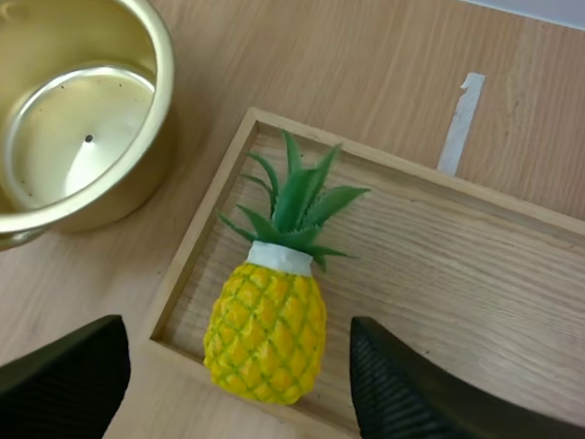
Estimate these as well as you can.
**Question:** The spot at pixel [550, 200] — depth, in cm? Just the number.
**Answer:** 25.0

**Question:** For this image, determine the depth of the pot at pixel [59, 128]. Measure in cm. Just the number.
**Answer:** 28.1

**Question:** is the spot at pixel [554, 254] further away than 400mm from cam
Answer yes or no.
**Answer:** No.

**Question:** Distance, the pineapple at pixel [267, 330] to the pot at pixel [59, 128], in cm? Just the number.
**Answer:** 22.1

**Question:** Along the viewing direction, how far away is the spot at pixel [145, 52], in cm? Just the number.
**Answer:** 26.5

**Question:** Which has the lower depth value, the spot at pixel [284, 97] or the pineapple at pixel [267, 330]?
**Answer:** pineapple at pixel [267, 330]

